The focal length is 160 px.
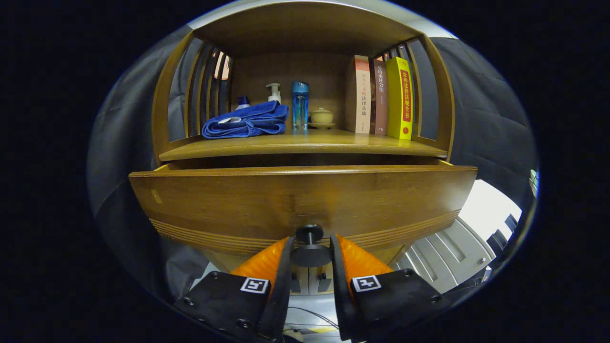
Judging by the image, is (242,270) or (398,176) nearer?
(242,270)

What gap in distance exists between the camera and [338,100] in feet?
1.601

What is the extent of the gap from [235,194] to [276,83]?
1.679 feet

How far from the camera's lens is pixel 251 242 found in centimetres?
15.0

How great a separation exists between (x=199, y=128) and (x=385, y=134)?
0.498 m

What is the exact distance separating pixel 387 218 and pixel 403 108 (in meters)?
0.315

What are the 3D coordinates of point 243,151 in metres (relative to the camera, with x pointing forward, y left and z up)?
(0.192, 0.088, 0.041)

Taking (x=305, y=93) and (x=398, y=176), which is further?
(x=305, y=93)

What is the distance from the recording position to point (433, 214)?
163mm

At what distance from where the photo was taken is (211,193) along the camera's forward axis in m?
0.122

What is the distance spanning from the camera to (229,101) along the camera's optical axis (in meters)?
0.445

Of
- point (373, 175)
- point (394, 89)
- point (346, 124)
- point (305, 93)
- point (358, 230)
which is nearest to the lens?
point (373, 175)

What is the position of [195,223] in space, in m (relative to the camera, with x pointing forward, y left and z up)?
(0.138, 0.133, -0.061)

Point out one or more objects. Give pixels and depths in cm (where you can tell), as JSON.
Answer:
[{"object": "saucer", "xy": [322, 126], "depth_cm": 45.4}, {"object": "tall blue bottle", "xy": [300, 105], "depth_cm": 44.0}, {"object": "countertop", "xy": [305, 145], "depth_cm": 19.6}, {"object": "folded blue towel", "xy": [247, 121], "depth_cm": 26.6}, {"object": "round dark knob", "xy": [310, 252]}, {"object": "white pump bottle", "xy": [274, 91], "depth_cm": 43.1}]

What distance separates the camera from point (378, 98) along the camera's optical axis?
0.338 metres

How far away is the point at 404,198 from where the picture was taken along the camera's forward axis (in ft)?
0.466

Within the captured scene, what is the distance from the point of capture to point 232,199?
12.6 centimetres

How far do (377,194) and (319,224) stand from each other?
0.210ft
